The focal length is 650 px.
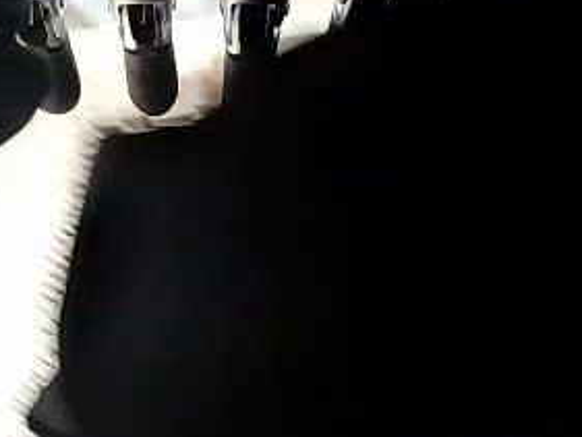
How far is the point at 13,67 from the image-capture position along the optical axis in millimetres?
58

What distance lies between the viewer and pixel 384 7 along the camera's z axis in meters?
0.123

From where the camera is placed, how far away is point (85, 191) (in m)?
0.104

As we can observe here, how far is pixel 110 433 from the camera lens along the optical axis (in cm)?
8.0

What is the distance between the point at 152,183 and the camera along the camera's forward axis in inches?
4.10

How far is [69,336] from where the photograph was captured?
89 millimetres

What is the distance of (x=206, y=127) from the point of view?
0.364 ft
